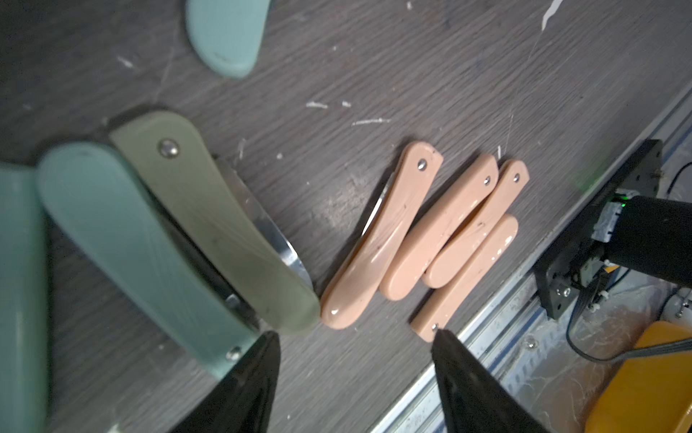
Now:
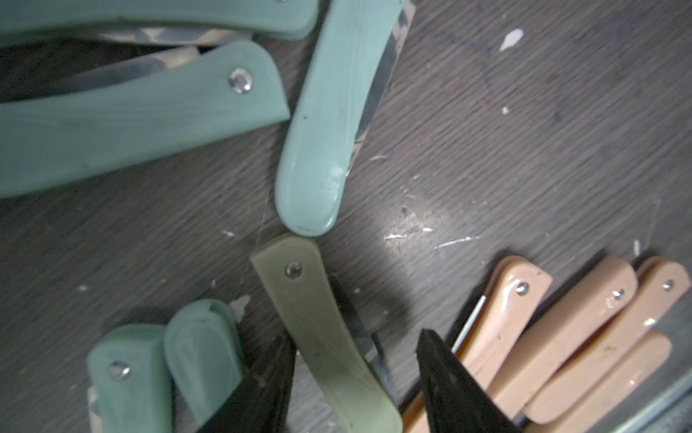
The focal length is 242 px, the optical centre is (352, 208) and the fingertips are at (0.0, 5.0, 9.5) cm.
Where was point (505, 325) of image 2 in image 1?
[409, 196]
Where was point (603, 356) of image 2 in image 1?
[478, 230]
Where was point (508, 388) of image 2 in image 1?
[411, 256]
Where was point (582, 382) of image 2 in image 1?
[464, 252]
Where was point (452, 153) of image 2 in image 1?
[366, 33]
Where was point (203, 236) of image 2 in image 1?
[91, 58]
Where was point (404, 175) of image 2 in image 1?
[324, 43]
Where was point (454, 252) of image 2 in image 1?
[369, 131]
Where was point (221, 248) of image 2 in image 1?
[117, 78]
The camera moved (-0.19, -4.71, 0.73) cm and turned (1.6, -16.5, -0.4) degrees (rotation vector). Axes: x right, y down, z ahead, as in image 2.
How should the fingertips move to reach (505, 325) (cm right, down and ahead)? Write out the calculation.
Match in image 1: (409, 196)
Lens distortion: small
Without the rotation = (409, 196) rotated by (-1.6, 16.5, 0.4) degrees = (490, 202)
Shift in y = 202 - 325 = -123 px
Pixels from centre = 202 - 208 = -6 px
Depth = (focal length × move down - pixels from centre × move ahead) / shift = (242 × (-4.71) - (-6) × 0.73) / (-123) = (-1139.82 - (-4.38)) / (-123) = -1135.44 / (-123) = 9.2 cm
Right of the camera ≈ 5.9 cm
Down from the camera ≈ 4.2 cm
Offset = (right, down, depth) - fingertips = (5.9, 4.2, 9.2) - (0.0, 5.0, 9.5) = (5.9, -0.8, -0.3) cm
Between the fingers? no
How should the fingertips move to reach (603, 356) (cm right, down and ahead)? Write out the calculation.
Match in image 1: (478, 230)
Lens distortion: small
Without the rotation = (478, 230) rotated by (-1.6, 16.5, 0.4) degrees = (586, 244)
Shift in y = 244 - 356 = -112 px
Pixels from centre = 244 - 208 = 36 px
Depth = (focal length × move down - pixels from centre × move ahead) / shift = (242 × (-4.71) - 36 × 0.73) / (-112) = (-1139.82 - 26.28) / (-112) = -1166.1 / (-112) = 10.4 cm
Right of the camera ≈ 10.8 cm
Down from the camera ≈ 6.0 cm
Offset = (right, down, depth) - fingertips = (10.8, 6.0, 10.4) - (0.0, 5.0, 9.5) = (10.8, 1.0, 0.9) cm
Between the fingers? no
